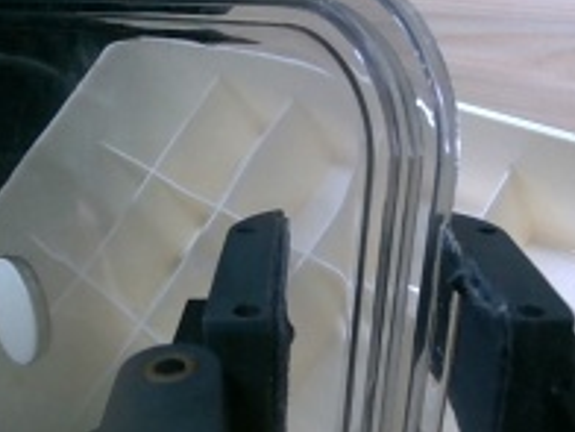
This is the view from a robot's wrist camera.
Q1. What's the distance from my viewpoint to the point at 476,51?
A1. 0.325 m

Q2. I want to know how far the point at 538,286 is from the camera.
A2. 0.080 m

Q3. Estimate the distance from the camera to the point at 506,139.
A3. 0.215 m

